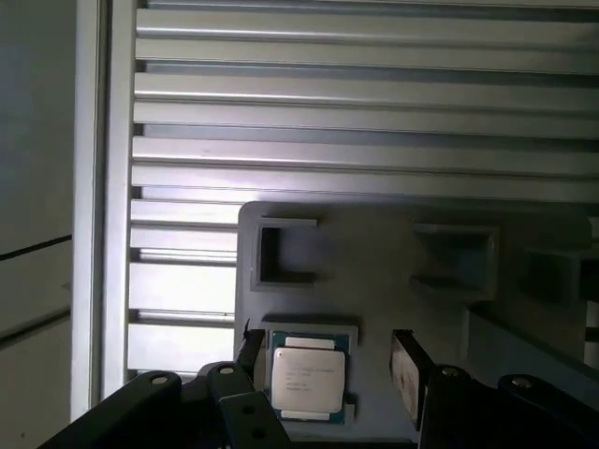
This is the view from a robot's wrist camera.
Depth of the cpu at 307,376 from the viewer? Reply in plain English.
0.214 metres from the camera.

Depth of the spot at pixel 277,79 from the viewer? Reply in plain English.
0.230 metres from the camera.

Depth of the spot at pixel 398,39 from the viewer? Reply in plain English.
0.228 metres from the camera.

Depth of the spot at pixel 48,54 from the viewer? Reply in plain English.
1.050 metres from the camera.

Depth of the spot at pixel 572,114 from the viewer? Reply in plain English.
0.228 metres from the camera.

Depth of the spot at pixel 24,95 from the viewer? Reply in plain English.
1.058 metres from the camera.

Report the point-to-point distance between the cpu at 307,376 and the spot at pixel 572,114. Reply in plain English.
Best guess: 0.228 metres.

